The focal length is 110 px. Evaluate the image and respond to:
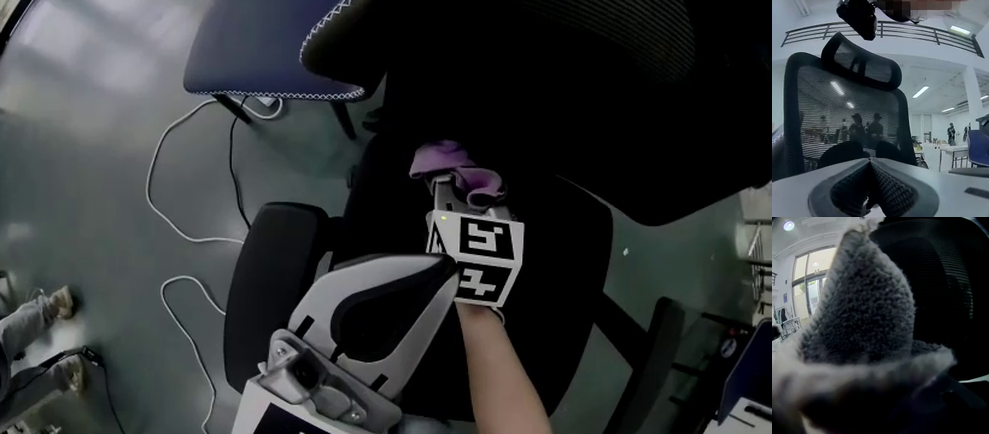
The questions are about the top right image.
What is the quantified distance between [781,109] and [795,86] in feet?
12.40

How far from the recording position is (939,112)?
4834 millimetres

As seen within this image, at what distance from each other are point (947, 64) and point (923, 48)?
1.992 feet

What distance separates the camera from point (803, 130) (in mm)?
201

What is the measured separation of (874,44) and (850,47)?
1.91 meters

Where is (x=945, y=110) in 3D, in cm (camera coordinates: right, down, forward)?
(306.2, 7.7, 475.2)

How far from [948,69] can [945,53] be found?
1.579ft

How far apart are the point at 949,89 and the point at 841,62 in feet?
13.42

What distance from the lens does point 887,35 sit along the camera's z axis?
2.20 m

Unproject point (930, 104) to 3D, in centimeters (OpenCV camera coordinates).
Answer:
(229.8, -18.2, 472.3)

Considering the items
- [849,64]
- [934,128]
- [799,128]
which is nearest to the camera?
[799,128]

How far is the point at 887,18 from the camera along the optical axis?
2339mm

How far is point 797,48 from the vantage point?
6.165 ft

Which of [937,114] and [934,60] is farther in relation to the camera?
[937,114]

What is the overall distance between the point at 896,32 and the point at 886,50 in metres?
0.79

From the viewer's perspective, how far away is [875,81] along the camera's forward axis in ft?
1.34

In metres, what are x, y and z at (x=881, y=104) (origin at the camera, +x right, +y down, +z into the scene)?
(0.004, -0.015, 0.405)

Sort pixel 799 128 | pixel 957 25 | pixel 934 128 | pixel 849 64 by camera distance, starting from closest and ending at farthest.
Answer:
pixel 799 128 → pixel 849 64 → pixel 957 25 → pixel 934 128

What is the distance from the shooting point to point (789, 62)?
0.20 meters

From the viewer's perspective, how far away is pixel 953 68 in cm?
212.5

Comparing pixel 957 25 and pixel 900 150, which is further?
pixel 957 25

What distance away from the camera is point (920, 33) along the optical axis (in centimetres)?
224.6

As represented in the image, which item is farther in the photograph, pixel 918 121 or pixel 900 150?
pixel 918 121
